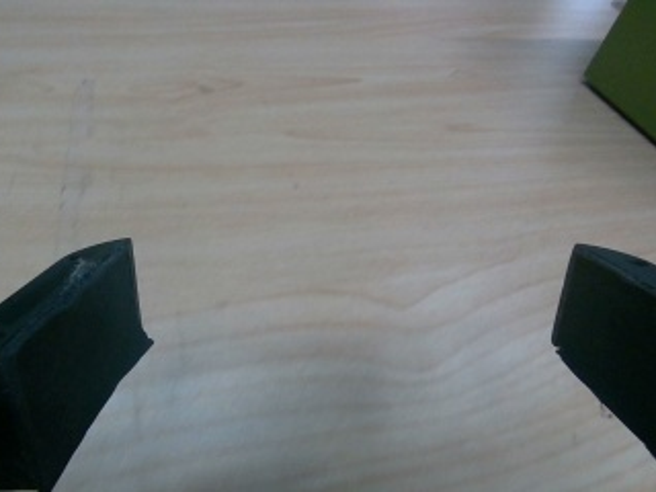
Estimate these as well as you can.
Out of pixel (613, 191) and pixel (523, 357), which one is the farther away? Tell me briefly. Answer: pixel (613, 191)
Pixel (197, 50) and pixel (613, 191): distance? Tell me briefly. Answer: About 10 inches.
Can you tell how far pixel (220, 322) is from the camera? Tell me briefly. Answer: Somewhere near 6 inches.
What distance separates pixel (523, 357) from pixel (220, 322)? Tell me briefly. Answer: Estimated: 4 inches.
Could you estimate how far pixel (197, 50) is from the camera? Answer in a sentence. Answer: It's roughly 11 inches from the lens.
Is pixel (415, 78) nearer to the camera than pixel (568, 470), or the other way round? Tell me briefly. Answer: Looks like pixel (568, 470).
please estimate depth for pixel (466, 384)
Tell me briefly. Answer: 6 inches or so.
